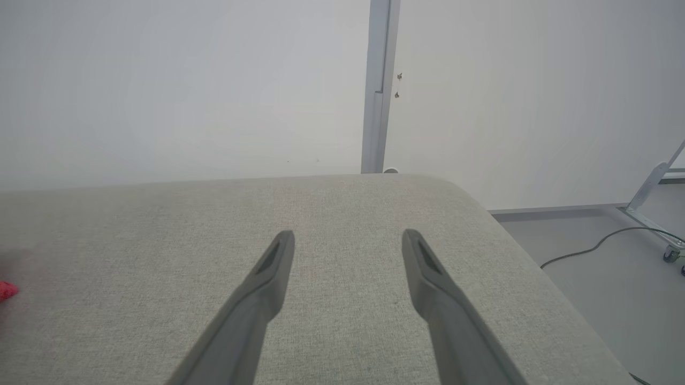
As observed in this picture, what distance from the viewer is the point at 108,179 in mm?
539

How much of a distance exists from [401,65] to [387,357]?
51.5 centimetres

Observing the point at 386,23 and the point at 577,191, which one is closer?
the point at 386,23

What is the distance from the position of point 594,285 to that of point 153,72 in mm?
1126

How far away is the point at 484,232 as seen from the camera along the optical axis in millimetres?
324

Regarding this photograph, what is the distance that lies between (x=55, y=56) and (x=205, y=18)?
0.261 m

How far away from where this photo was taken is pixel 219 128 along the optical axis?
51.8cm

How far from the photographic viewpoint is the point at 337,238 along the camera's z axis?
0.295m

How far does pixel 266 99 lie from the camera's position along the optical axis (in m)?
0.502

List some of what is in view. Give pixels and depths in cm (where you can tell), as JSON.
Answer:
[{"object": "caster", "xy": [671, 254]}, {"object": "dark cable", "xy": [595, 248]}, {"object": "grey upright post", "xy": [378, 86], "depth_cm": 53.9}, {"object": "red garment", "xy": [7, 292]}]

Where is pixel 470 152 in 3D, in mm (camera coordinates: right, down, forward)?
(330, -100, 664)

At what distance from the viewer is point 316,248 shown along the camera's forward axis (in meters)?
0.277

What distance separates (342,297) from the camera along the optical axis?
229 mm

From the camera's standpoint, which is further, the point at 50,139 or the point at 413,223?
the point at 50,139

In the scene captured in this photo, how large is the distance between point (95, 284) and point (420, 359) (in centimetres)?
28.1

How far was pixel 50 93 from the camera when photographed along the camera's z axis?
0.433 m

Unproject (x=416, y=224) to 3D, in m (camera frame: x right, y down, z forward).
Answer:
(0.095, 0.042, 0.330)

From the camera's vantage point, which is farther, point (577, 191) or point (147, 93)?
point (577, 191)
